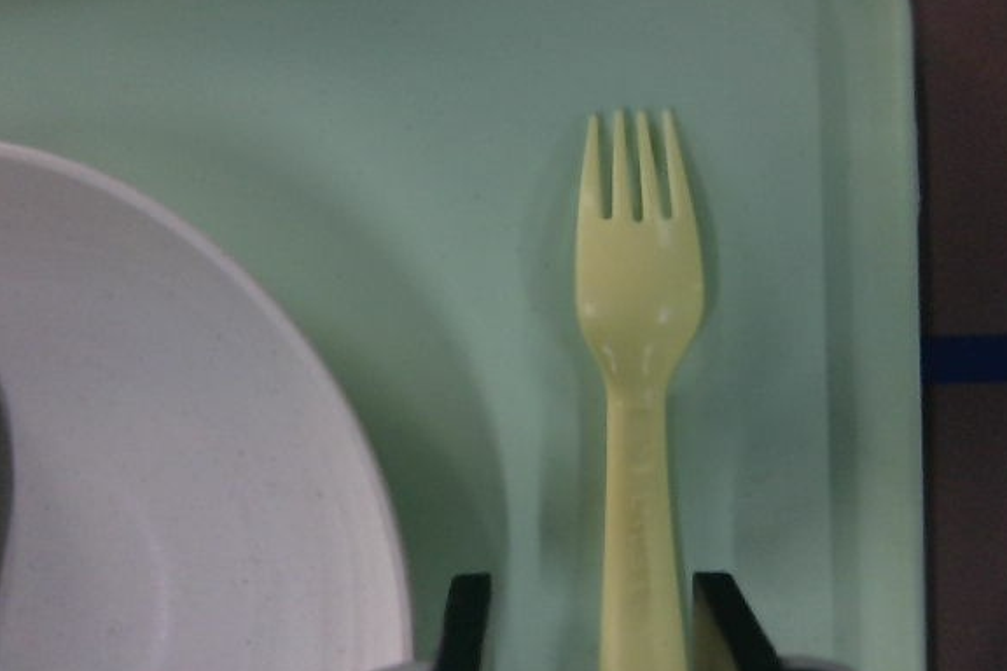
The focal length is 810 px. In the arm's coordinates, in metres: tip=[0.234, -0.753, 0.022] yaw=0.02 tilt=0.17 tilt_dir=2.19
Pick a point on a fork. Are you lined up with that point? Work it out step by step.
Fork: pixel (638, 268)
Going straight down, the gripper lands at: (592, 615)
Offset right in the picture ≈ 0.011 m
Offset up in the picture ≈ 0.070 m
Picture right, in the arm's axes = (cos(yaw), sin(yaw)) = (cos(0.02), sin(0.02)) = (1.000, 0.020)
Picture up, in the arm's axes = (-sin(yaw), cos(yaw)) = (-0.020, 1.000)
Move = offset right · picture right + offset up · picture up = 0.011 · (1.000, 0.020) + 0.070 · (-0.020, 1.000) = (0.010, 0.070) m
New position = tip + move = (0.234, -0.753) + (0.010, 0.070) = (0.244, -0.683) m
Distance to move = √(0.010² + 0.070²) = 0.071 m
Lined up (within 0.02 m)? 0.071 ≥ 0.02, so no
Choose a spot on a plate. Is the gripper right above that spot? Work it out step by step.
Plate: pixel (187, 554)
Going straight down, the gripper lands at: (592, 615)
Offset right in the picture ≈ -0.089 m
Offset up in the picture ≈ 0.011 m
Picture right, in the arm's axes = (cos(yaw), sin(yaw)) = (cos(0.02), sin(0.02)) = (1.000, 0.020)
Picture up, in the arm's axes = (-sin(yaw), cos(yaw)) = (-0.020, 1.000)
Move = offset right · picture right + offset up · picture up = -0.089 · (1.000, 0.020) + 0.011 · (-0.020, 1.000) = (-0.089, 0.009) m
New position = tip + move = (0.234, -0.753) + (-0.089, 0.009) = (0.145, -0.744) m
Distance to move = √((-0.089)² + 0.009²) = 0.089 m
Lined up (within 0.02 m)? 0.089 ≥ 0.02, so no
